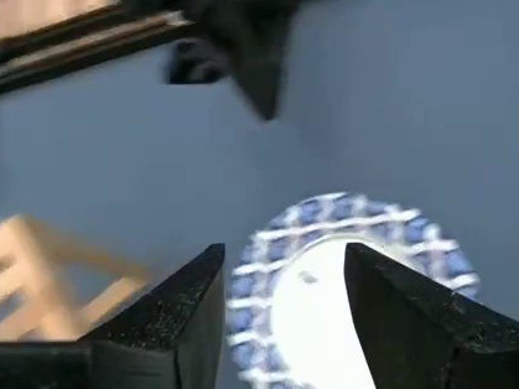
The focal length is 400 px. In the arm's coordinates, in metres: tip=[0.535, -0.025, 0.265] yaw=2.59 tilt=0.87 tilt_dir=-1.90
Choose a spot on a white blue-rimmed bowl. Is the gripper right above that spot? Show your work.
White blue-rimmed bowl: pixel (290, 332)
Where the gripper would land: (341, 356)
Error right in the image ≈ -0.040 m
Error up in the image ≈ 0.020 m
Image right, in the arm's axes = (cos(yaw), sin(yaw)) = (cos(2.59), sin(2.59)) = (-0.852, 0.524)
Image up, in the arm's axes = (-sin(yaw), cos(yaw)) = (-0.524, -0.852)
Move = error right * image right + error up * image up = -0.040 * (-0.852, 0.524) + 0.020 * (-0.524, -0.852) = (0.024, -0.038) m
Target = tip + move = (0.535, -0.025) + (0.024, -0.038) = (0.559, -0.063) m
Distance to move = sqrt(0.024^2 + (-0.038)^2) = 0.045 m
Lined up (within 0.02 m)? 0.045 >= 0.02, so no
